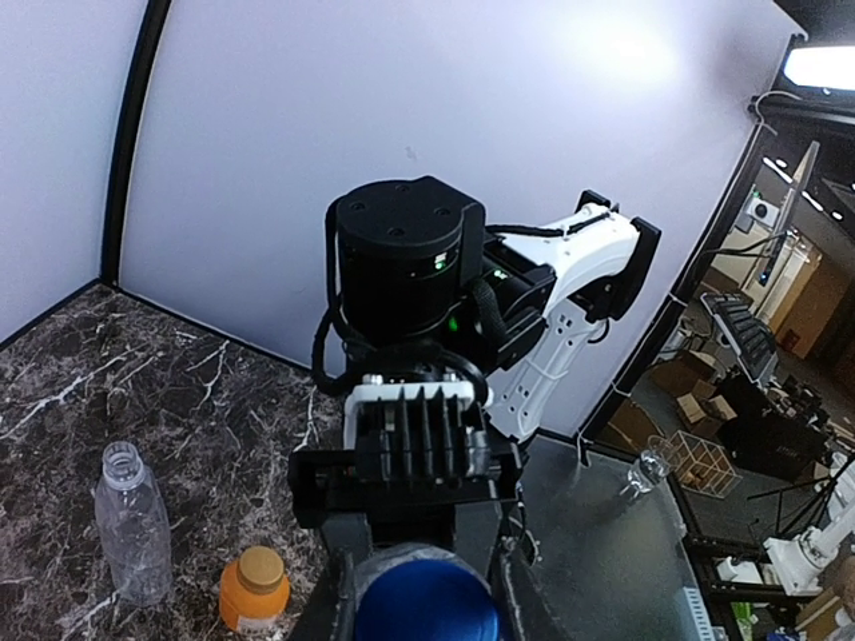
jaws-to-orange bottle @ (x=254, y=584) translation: 13.5cm left, 23.5cm down and 13.9cm forward
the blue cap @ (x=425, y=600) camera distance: 8.0cm
